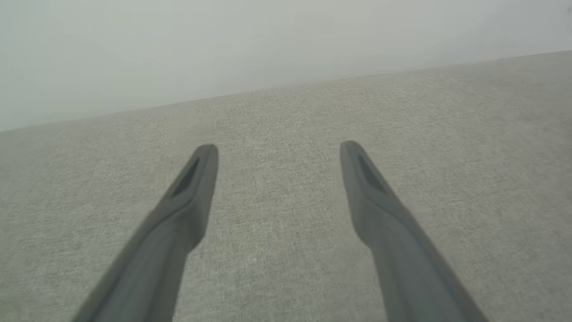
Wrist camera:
**Question:** Find the pale wall and give the pixel.
**Answer:** column 268, row 0

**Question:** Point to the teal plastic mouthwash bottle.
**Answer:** No teal plastic mouthwash bottle visible

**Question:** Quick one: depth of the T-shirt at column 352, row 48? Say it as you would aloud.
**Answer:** Not in the image

